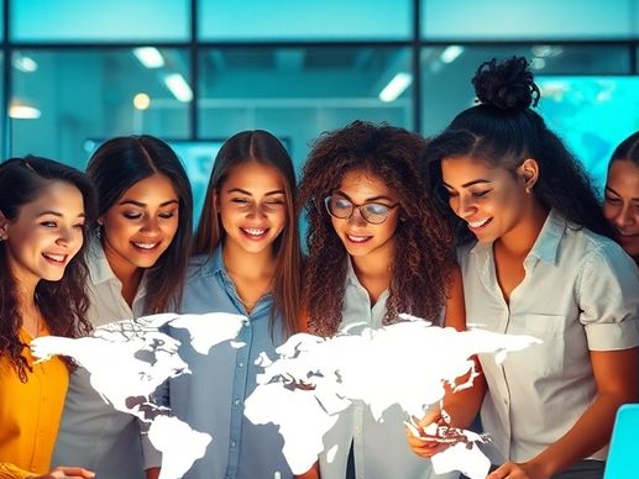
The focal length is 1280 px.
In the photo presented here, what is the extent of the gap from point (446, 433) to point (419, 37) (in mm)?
5491

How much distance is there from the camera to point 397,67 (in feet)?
26.4

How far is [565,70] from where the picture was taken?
309 inches

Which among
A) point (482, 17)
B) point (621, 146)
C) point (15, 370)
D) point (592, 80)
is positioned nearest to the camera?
point (15, 370)

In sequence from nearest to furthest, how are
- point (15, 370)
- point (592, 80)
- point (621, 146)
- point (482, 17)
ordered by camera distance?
point (15, 370) < point (621, 146) < point (592, 80) < point (482, 17)

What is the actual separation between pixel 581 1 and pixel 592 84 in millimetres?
1699

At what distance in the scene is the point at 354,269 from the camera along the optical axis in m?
2.93

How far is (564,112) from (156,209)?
3740 millimetres

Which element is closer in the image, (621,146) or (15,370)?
(15,370)

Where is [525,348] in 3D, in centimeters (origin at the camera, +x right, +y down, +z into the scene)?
(45, 24, 277)

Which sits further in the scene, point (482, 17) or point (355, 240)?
point (482, 17)

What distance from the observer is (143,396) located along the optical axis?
109 inches

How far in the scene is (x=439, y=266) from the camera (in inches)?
113

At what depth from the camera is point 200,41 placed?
7.84 metres

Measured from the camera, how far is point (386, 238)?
2.86 metres

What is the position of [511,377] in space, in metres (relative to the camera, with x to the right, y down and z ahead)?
(0.42, 0.30, 2.80)

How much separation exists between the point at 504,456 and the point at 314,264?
605mm

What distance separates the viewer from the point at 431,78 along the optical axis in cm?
792

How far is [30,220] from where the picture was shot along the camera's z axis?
270cm

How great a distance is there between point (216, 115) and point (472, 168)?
555 centimetres

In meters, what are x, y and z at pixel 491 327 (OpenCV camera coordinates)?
(0.38, 0.20, 2.84)

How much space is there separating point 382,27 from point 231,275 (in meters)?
5.16
